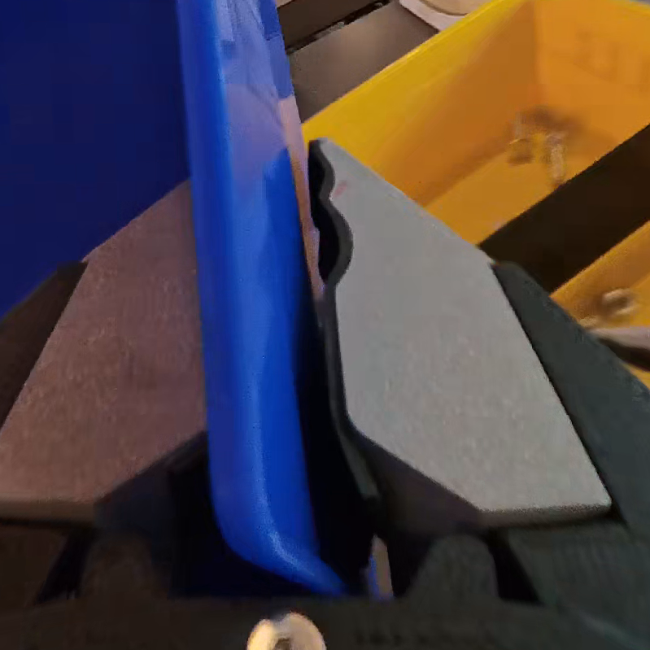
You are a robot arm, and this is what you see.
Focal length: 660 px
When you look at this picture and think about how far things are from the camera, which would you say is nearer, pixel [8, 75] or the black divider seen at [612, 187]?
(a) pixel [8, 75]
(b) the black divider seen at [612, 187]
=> a
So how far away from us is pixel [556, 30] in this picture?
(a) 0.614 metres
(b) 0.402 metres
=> b
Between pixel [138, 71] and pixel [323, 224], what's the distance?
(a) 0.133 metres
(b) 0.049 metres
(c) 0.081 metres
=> a
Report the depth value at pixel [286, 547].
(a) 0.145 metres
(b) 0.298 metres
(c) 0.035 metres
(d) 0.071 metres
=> d
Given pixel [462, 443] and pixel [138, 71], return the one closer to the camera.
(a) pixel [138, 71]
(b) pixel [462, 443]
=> b
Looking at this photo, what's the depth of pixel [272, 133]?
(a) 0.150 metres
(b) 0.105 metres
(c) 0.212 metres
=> b
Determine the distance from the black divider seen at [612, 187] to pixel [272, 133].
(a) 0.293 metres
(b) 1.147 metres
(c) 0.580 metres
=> a
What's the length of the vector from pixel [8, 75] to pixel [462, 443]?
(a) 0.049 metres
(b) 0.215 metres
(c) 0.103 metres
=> b
